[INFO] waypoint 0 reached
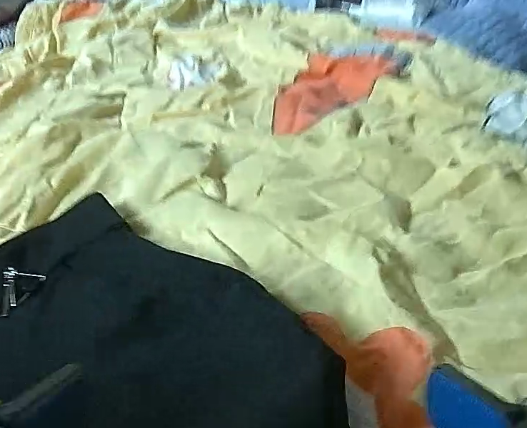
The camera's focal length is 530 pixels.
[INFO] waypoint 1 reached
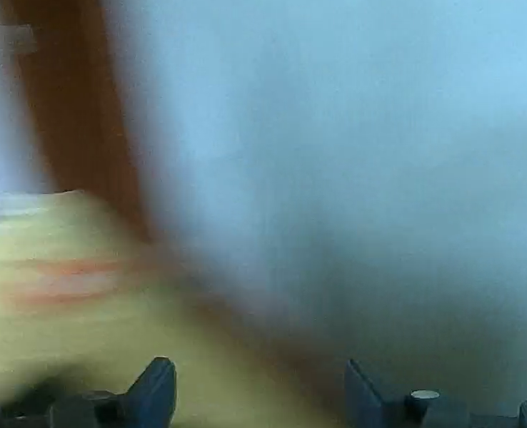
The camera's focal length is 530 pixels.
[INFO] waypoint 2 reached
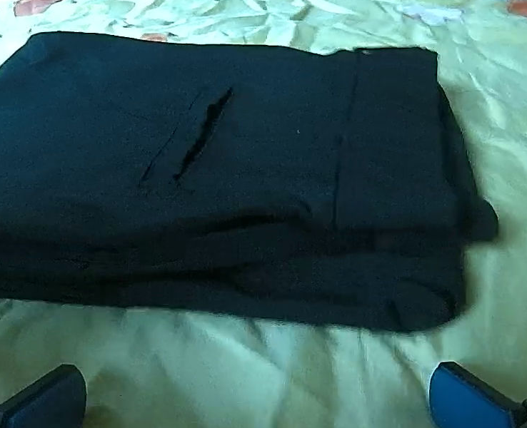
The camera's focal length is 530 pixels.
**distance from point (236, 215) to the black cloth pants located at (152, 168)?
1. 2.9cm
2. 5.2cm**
2. 5.2cm

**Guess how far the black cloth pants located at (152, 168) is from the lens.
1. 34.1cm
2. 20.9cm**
2. 20.9cm

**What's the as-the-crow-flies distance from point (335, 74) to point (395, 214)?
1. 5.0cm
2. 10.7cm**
2. 10.7cm

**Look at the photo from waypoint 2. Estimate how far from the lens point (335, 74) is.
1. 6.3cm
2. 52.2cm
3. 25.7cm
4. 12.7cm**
3. 25.7cm

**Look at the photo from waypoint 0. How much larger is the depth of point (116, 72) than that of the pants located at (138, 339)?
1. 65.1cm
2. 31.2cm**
2. 31.2cm

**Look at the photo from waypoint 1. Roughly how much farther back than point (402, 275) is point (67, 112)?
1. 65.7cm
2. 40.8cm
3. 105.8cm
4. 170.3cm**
4. 170.3cm

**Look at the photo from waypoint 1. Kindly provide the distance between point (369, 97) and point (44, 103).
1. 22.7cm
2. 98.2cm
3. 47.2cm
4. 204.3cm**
4. 204.3cm

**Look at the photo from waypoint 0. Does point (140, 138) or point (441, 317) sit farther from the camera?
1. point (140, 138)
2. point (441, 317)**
1. point (140, 138)

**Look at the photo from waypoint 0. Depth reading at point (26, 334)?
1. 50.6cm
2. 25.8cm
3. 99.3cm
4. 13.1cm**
2. 25.8cm

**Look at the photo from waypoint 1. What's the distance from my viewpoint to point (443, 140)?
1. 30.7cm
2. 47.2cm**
2. 47.2cm

